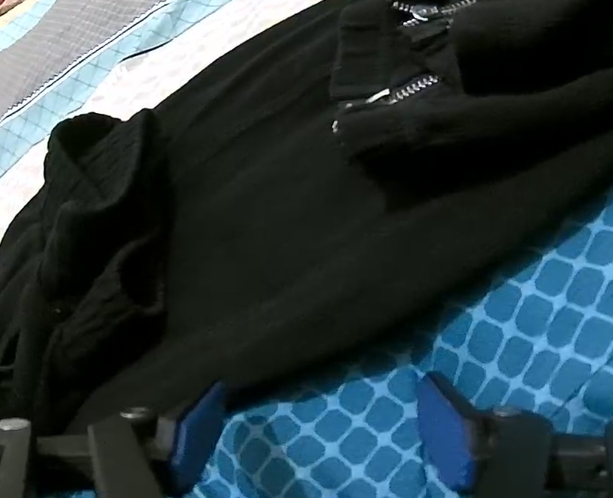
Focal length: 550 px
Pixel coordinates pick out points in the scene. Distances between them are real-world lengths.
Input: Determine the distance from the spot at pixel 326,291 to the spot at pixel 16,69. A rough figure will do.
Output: That's roughly 0.79 m.
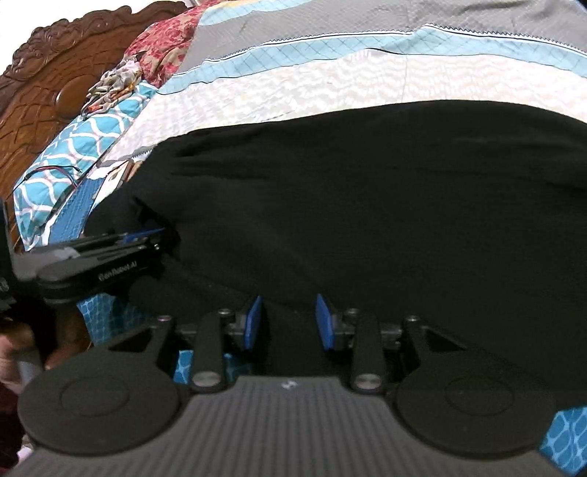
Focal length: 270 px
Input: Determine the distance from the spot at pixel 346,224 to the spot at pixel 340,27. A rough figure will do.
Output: That's roughly 0.47 m.
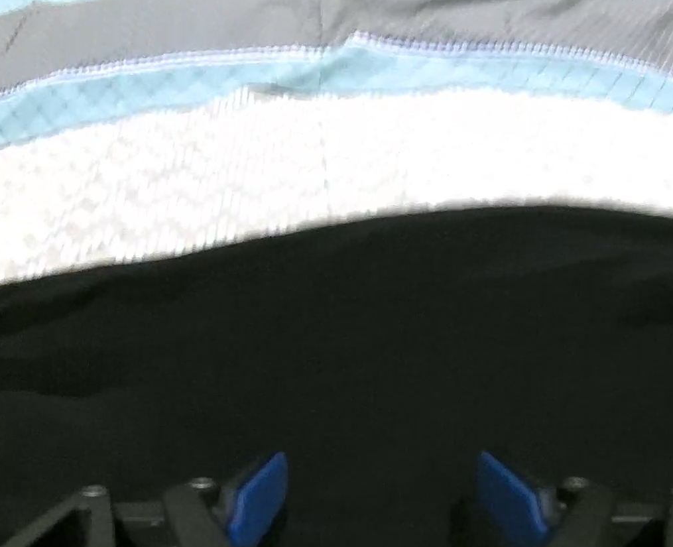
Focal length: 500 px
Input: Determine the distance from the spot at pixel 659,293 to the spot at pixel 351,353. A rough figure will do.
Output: That's roughly 0.17 m.
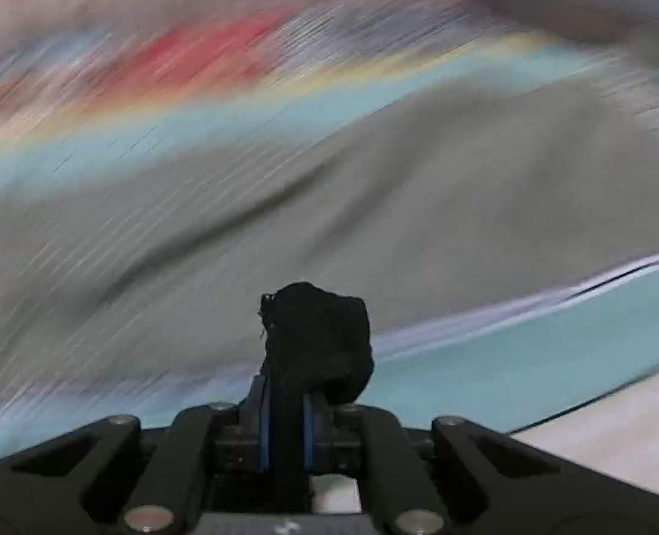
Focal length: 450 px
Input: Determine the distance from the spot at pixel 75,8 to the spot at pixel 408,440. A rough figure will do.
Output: That's roughly 0.73 m.
